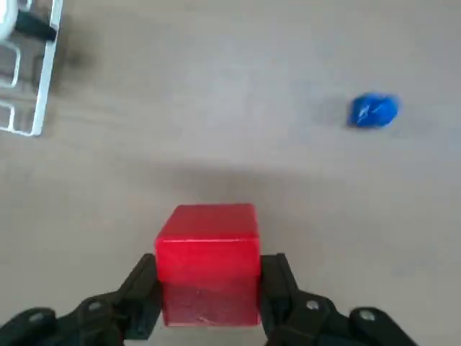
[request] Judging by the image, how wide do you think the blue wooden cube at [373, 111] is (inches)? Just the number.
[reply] 1.4
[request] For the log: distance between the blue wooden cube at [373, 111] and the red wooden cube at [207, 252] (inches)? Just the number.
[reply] 9.7
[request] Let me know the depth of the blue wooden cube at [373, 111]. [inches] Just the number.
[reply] 11.1
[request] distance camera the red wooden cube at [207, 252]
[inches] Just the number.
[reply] 4.6
